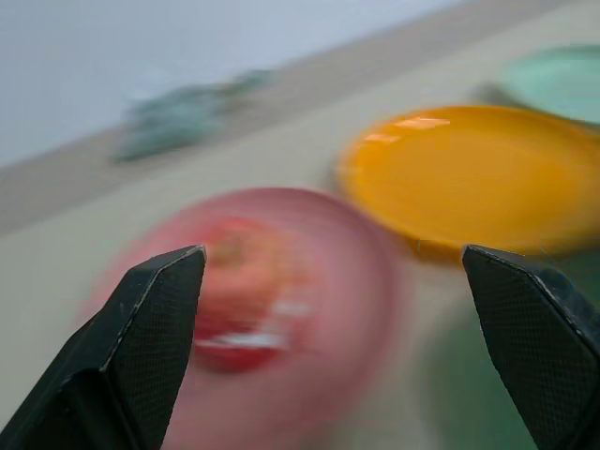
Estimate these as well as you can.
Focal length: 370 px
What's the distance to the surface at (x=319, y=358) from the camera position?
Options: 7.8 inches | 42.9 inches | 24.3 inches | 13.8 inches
7.8 inches
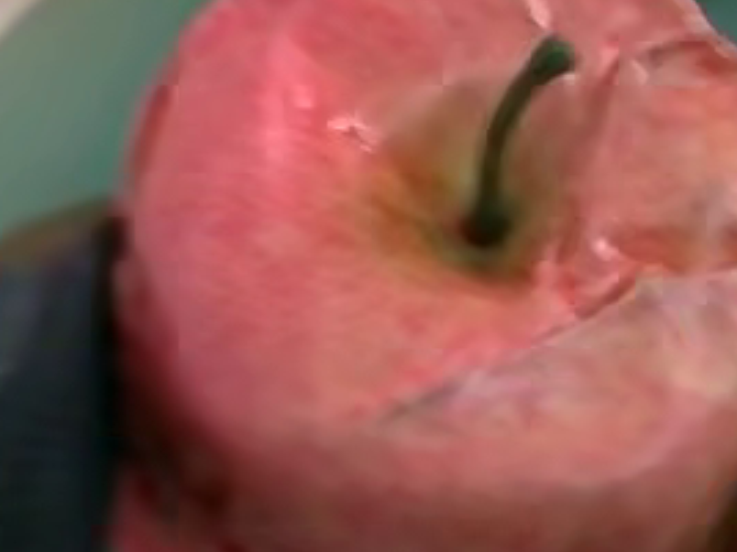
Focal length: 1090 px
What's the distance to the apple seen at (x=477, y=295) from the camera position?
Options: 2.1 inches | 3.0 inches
3.0 inches
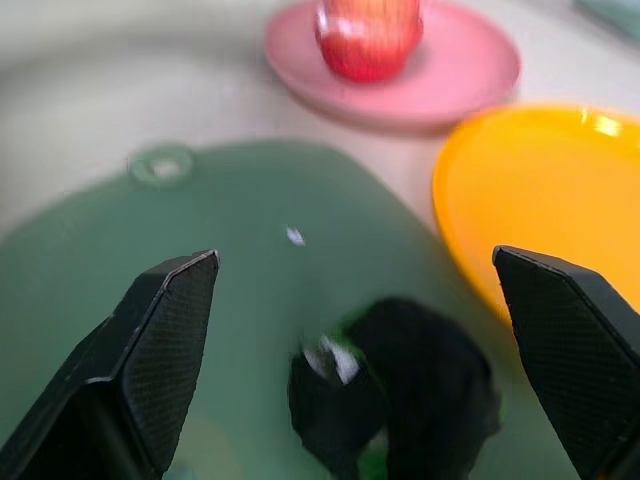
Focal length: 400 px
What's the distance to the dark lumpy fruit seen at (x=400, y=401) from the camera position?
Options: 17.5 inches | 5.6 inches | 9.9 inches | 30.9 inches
5.6 inches
